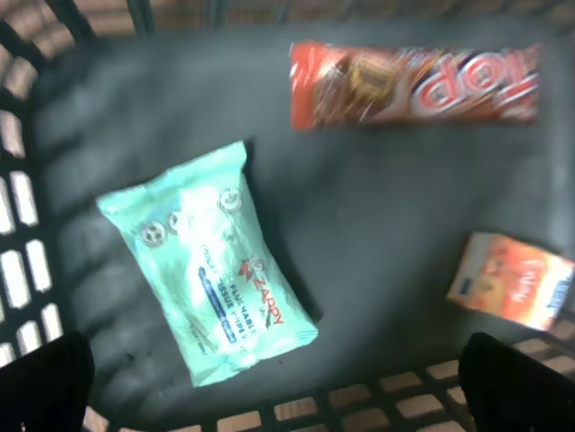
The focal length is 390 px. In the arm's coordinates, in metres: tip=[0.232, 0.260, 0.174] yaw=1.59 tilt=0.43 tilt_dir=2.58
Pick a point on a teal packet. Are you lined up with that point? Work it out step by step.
Teal packet: at (183, 217)
Spot straight below the gripper: (216, 254)
Error right in the image ≈ -0.017 m
Error up in the image ≈ 0.020 m
Image right, in the arm's axes = (cos(yaw), sin(yaw)) = (cos(1.59), sin(1.59)) = (-0.019, 1.000)
Image up, in the arm's axes = (-sin(yaw), cos(yaw)) = (-1.000, -0.019)
Move = error right * image right + error up * image up = -0.017 * (-0.019, 1.000) + 0.020 * (-1.000, -0.019) = (-0.020, -0.017) m
Target = tip + move = (0.232, 0.260) + (-0.020, -0.017) = (0.212, 0.243) m
Length of the move = sqrt((-0.020)^2 + (-0.017)^2) = 0.026 m
Lined up (within 0.02 m)? 0.026 >= 0.02, so no
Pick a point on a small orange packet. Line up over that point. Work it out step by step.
Small orange packet: at (512, 283)
Spot straight below the gripper: (216, 254)
Error right in the image ≈ 0.195 m
Error up in the image ≈ -0.026 m
Image right, in the arm's axes = (cos(yaw), sin(yaw)) = (cos(1.59), sin(1.59)) = (-0.019, 1.000)
Image up, in the arm's axes = (-sin(yaw), cos(yaw)) = (-1.000, -0.019)
Move = error right * image right + error up * image up = 0.195 * (-0.019, 1.000) + (-0.026) * (-1.000, -0.019) = (0.022, 0.195) m
Target = tip + move = (0.232, 0.260) + (0.022, 0.195) = (0.254, 0.455) m
Length of the move = sqrt(0.022^2 + 0.195^2) = 0.196 m
Already lined up (within 0.02 m)? 0.196 >= 0.02, so no
